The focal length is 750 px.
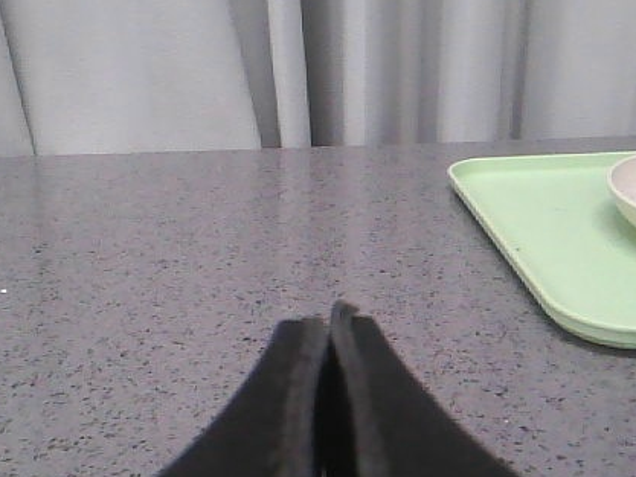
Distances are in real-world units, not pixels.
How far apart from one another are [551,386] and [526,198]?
227mm

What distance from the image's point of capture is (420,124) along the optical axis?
2.226 feet

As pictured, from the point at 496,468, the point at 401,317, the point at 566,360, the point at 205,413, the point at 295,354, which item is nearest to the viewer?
the point at 496,468

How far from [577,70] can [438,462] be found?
646mm

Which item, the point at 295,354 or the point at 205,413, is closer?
the point at 295,354

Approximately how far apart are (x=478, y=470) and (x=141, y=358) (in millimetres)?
271

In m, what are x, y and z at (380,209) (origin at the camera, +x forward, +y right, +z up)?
(0.499, 0.042, 0.019)

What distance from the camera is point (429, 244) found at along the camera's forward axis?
17.34 inches

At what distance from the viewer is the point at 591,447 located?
26.5 cm

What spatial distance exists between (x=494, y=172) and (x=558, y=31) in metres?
0.179

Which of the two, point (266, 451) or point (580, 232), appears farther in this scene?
point (580, 232)

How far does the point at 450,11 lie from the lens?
2.059 feet

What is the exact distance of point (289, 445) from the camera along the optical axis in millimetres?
80

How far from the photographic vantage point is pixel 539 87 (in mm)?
670

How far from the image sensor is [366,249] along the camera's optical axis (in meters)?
0.436

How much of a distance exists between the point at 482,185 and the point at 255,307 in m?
0.232

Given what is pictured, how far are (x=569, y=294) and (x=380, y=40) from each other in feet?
1.118

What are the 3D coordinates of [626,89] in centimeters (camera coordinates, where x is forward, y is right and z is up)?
(66.5, 27.6, 13.4)

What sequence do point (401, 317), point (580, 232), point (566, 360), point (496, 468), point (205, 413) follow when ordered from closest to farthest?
point (496, 468)
point (205, 413)
point (566, 360)
point (401, 317)
point (580, 232)

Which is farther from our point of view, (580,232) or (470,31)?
(470,31)

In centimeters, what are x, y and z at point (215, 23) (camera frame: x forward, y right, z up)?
(61.4, -8.5, 17.9)

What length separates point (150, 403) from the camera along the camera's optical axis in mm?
297

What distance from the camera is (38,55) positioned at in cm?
62.2
